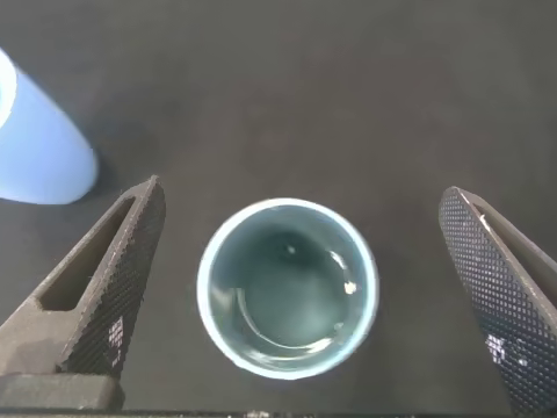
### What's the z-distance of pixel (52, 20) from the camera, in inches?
I'd estimate 13.0 in.

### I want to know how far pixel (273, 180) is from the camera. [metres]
The camera is 0.268 m from pixel (273, 180).

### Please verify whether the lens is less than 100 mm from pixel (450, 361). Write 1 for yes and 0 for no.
0

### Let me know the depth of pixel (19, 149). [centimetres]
Maybe 20.0 cm.

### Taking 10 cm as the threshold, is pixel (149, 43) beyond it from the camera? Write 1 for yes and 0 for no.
1

